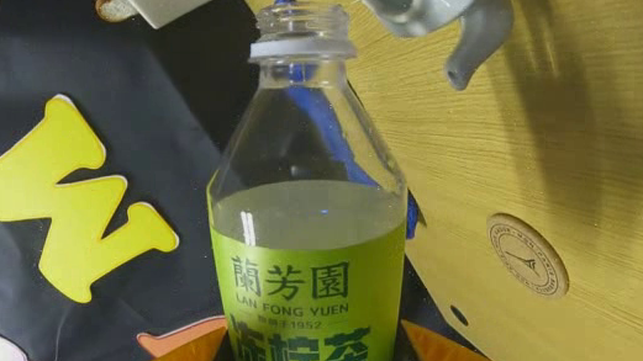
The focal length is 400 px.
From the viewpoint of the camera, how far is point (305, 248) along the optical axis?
9.9cm

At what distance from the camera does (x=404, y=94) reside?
1.080ft

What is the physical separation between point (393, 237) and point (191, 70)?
61.5 centimetres

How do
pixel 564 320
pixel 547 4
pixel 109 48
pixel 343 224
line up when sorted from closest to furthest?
pixel 343 224, pixel 547 4, pixel 564 320, pixel 109 48

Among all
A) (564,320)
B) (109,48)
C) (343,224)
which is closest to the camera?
(343,224)

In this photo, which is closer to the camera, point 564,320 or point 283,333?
point 283,333

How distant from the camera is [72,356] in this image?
706 millimetres

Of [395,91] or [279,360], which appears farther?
[395,91]

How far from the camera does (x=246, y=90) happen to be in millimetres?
648

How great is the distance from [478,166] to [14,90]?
0.763m

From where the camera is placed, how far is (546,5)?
5.26 inches

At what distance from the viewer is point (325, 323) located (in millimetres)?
103

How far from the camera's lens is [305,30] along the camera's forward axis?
0.108 meters

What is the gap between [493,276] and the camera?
0.411m

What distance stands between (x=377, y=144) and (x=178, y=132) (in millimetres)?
588

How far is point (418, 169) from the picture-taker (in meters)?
0.418

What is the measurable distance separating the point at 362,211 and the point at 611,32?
0.125 meters

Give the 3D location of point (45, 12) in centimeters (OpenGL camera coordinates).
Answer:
(-49.1, 33.7, -51.4)

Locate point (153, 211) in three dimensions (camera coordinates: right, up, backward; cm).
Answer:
(-30.0, -6.4, -65.9)

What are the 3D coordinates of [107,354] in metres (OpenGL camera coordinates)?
(-0.480, -0.455, -0.721)

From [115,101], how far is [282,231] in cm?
63.7

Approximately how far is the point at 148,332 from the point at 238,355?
75.4 centimetres
